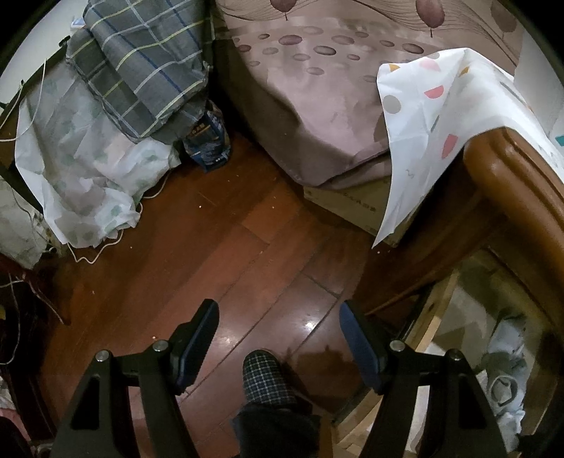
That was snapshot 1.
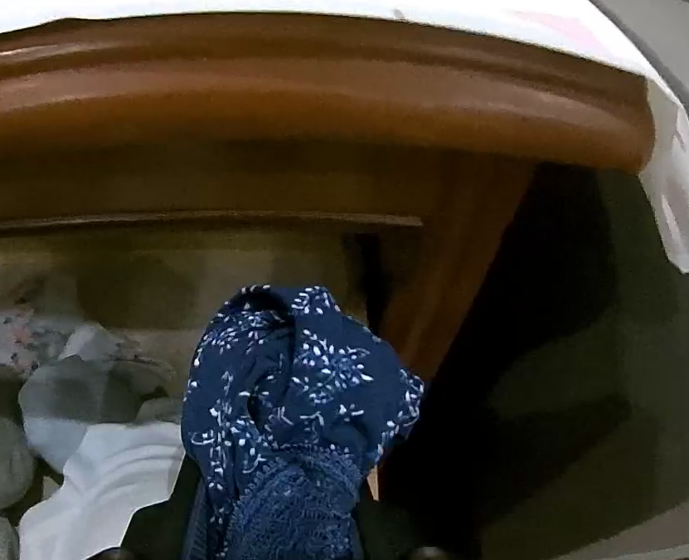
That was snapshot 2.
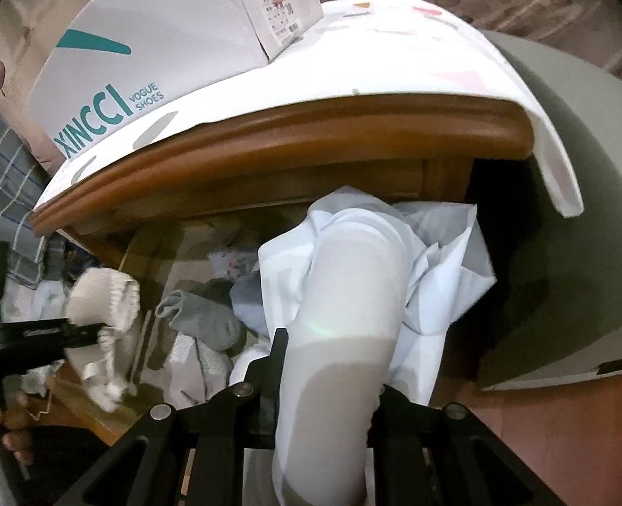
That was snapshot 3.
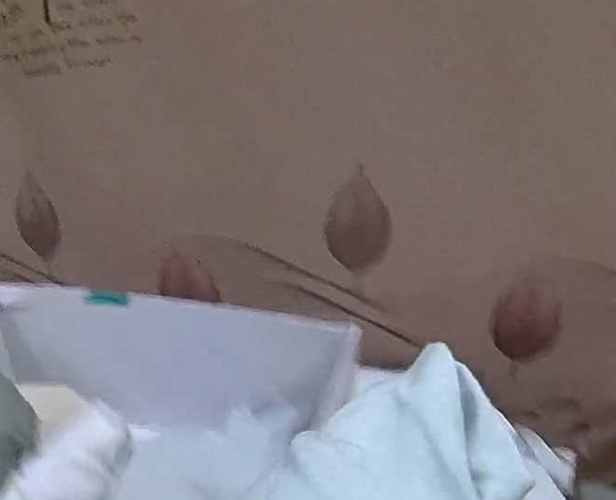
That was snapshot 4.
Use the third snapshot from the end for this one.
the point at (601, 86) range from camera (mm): 100
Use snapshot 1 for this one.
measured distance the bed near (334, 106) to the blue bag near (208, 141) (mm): 470
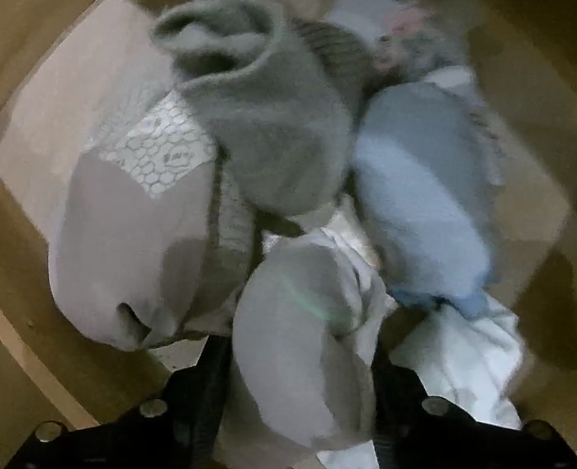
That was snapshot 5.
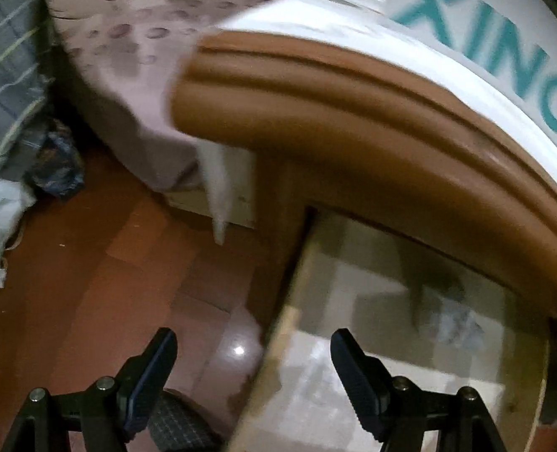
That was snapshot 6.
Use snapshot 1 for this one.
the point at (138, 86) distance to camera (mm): 390
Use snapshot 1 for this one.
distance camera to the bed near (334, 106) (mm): 379
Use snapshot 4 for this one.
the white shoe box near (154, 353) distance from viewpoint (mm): 409
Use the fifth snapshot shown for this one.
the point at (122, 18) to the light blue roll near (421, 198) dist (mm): 208
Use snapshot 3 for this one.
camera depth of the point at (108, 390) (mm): 156
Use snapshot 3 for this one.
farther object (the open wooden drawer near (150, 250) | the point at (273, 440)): open wooden drawer near (150, 250)
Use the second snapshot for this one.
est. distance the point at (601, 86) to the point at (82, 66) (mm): 112
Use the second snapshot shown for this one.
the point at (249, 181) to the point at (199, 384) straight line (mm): 71
